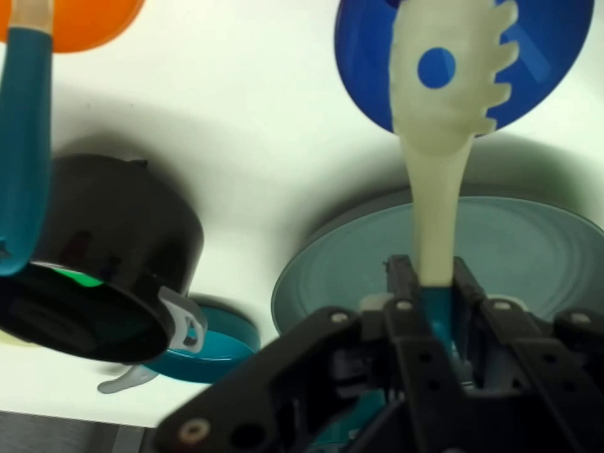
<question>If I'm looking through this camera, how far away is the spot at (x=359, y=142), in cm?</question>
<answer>26.8</answer>
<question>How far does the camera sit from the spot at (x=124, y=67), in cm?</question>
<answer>24.2</answer>
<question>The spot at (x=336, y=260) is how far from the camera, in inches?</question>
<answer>13.4</answer>
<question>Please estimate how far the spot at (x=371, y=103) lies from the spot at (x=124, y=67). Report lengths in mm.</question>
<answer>146</answer>
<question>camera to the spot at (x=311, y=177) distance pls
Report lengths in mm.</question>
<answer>291</answer>
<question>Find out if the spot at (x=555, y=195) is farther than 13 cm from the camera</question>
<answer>yep</answer>
